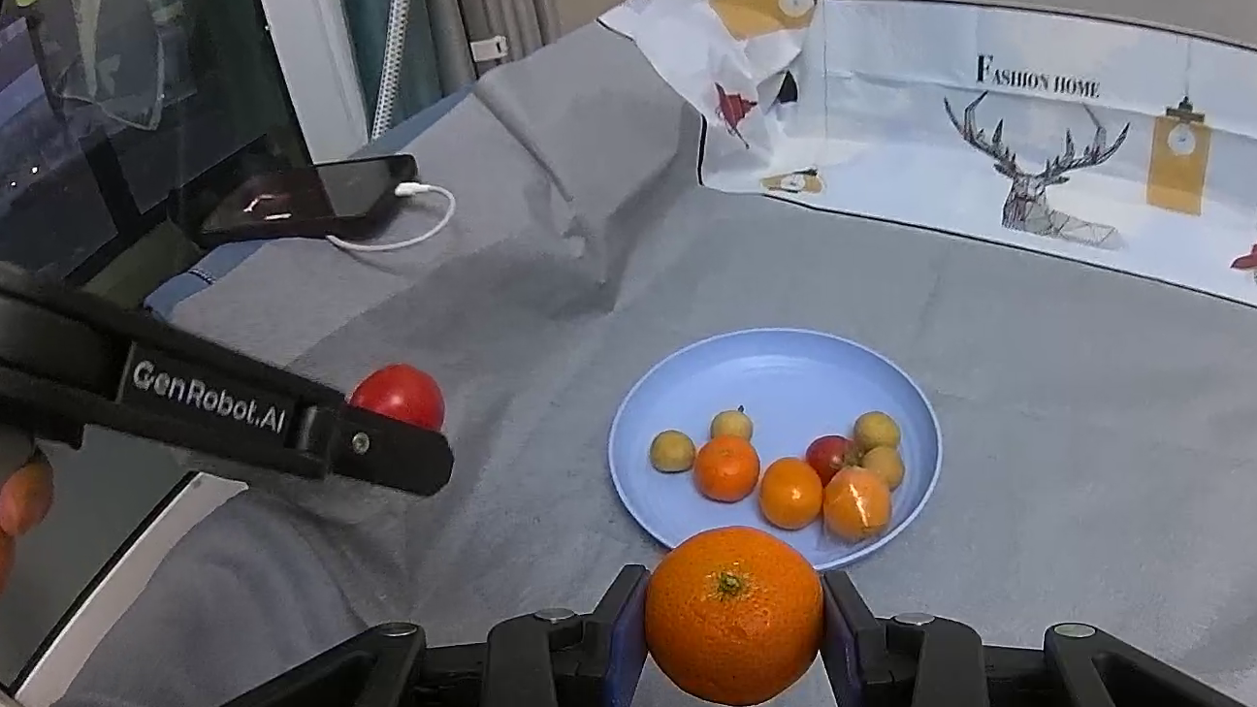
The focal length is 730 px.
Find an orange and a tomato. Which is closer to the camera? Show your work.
Orange: pixel (734, 616), depth ≈ 12.0 cm
Tomato: pixel (400, 398), depth ≈ 18.8 cm
Compare the depths: 12.0 < 18.8
Closer to the camera: orange
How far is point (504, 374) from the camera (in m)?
0.480
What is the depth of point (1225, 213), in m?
0.590
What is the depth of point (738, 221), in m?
0.654
